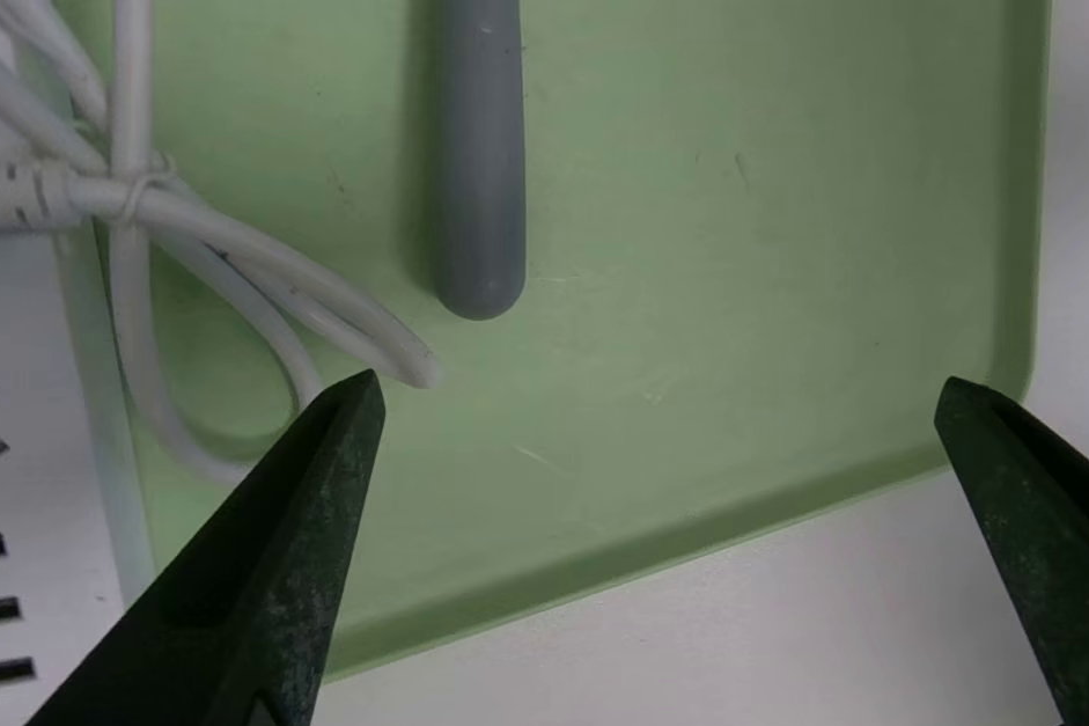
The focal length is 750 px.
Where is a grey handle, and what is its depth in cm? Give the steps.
Position in the image: (482, 117)
Endpoints: (438, 159), (523, 159)
Size in the image = 523 - 438 = 85 px
True size ≈ 2.0 cm
Distance from the camera = focal length × true size / size in the image = 750 × 2.0 / 85 = 17.6 cm
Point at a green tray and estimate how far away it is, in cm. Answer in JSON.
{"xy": [785, 143], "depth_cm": 22.2}
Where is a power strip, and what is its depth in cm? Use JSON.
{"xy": [4, 517], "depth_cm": 14.4}
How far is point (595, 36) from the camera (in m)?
0.193
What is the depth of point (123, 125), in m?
0.132
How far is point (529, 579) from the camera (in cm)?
22.6
